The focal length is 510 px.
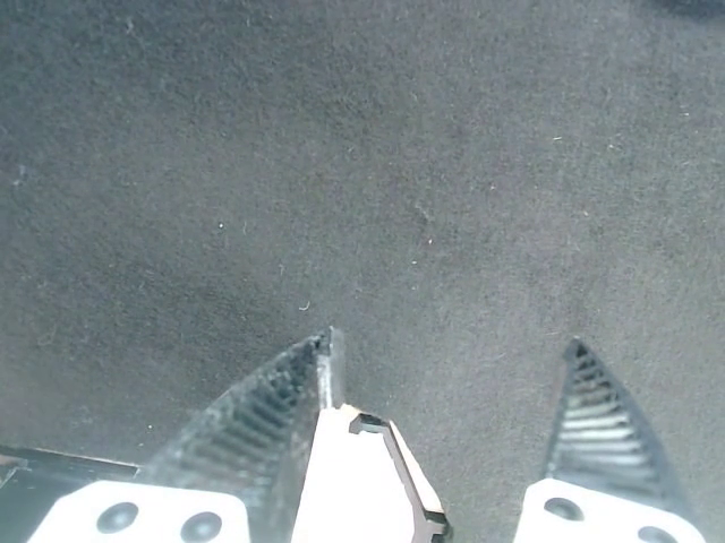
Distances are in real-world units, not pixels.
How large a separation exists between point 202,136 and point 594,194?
14.8 centimetres

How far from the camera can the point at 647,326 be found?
213mm

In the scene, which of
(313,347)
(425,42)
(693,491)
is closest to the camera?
(313,347)

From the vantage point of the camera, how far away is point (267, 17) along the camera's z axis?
0.578ft

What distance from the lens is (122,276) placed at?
0.692ft

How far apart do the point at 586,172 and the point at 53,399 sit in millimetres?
245

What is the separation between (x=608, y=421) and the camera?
95 mm

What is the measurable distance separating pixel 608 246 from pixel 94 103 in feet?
0.657

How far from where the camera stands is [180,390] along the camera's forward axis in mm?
231

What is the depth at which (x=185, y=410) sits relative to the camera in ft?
0.773

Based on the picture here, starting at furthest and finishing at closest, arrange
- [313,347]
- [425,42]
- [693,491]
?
[693,491] > [425,42] > [313,347]

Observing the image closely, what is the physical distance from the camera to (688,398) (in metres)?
0.225

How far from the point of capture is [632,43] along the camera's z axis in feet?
0.577

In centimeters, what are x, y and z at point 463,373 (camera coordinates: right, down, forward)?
(4.6, 4.8, 22.2)

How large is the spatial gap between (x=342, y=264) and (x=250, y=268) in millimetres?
37

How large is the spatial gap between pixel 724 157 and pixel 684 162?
0.048 feet

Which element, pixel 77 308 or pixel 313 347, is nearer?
pixel 313 347

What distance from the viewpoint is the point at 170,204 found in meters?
0.200

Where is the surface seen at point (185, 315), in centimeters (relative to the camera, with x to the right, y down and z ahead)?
(-7.2, 2.2, 21.7)

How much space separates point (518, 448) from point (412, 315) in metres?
0.084

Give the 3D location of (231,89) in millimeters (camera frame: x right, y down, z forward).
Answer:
(-45, -62, 184)

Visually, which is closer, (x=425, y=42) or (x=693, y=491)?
(x=425, y=42)

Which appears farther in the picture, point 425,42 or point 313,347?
point 425,42
